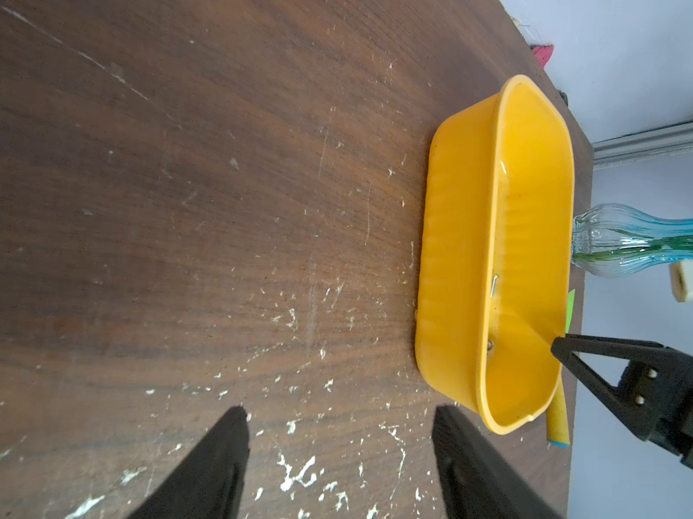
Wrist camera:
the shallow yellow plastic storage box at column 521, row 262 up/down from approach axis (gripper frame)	down: 57 mm
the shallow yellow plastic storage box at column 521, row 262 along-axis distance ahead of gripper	211 mm
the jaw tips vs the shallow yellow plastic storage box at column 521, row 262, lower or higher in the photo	lower
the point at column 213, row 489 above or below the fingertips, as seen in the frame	below
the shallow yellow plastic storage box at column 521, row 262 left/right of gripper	right
